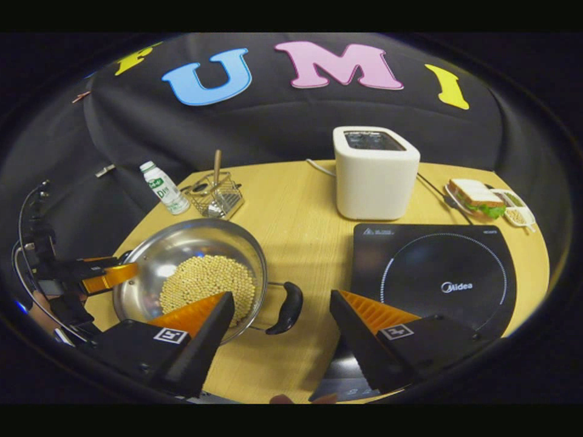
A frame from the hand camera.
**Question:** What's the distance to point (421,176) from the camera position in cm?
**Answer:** 36.3

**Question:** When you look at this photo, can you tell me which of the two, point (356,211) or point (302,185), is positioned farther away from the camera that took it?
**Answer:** point (302,185)

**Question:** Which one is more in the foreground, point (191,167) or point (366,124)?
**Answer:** point (366,124)

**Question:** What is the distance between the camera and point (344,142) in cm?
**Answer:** 24.3

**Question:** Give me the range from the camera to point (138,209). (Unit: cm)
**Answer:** 76.8

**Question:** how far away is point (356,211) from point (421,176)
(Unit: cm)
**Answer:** 25.7

